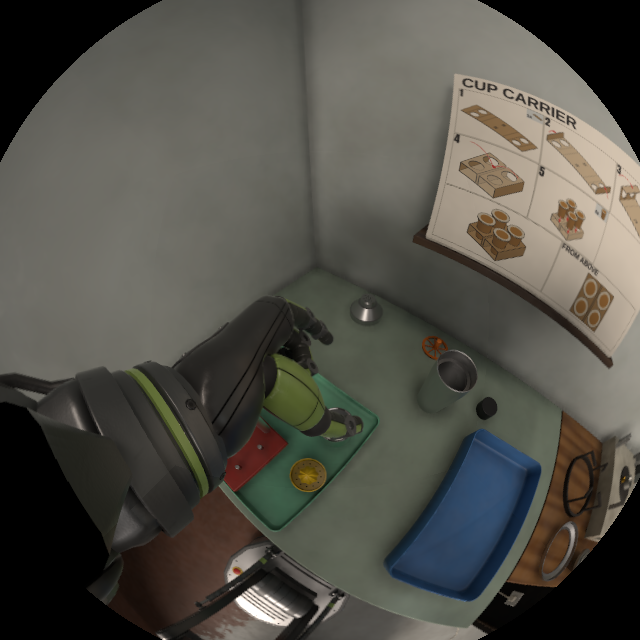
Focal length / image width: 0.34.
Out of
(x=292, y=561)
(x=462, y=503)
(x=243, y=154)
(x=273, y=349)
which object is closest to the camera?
(x=273, y=349)

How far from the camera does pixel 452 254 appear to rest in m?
0.280

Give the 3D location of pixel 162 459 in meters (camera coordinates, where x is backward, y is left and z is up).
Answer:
(-0.038, 0.042, -0.037)

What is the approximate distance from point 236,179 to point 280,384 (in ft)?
1.442

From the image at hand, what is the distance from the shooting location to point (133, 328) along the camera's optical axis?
324mm

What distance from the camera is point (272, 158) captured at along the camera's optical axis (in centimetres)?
38.2

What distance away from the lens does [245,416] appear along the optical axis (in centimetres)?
7.3

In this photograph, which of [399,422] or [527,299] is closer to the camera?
[527,299]

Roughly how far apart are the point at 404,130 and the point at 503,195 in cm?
22.8

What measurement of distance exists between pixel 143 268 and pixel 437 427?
2.090 feet

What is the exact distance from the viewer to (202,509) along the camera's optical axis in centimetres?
71.4

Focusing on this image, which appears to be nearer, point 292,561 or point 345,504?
point 345,504

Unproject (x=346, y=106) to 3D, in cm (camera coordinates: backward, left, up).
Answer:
(-29.8, -5.7, 46.1)

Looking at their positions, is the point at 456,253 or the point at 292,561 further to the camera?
the point at 292,561

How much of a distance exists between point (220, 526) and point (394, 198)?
5.010 ft

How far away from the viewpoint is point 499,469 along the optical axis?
9.66 inches

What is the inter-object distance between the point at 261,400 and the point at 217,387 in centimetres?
2.2

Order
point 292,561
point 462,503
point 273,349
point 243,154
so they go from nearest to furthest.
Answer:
point 273,349, point 462,503, point 243,154, point 292,561

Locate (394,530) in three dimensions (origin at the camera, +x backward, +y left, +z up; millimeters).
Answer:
(-217, -123, -348)

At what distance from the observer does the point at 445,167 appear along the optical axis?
22.3cm

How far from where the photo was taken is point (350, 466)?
308 millimetres

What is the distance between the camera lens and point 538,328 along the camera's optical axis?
29.3cm

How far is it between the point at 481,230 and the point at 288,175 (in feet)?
1.437
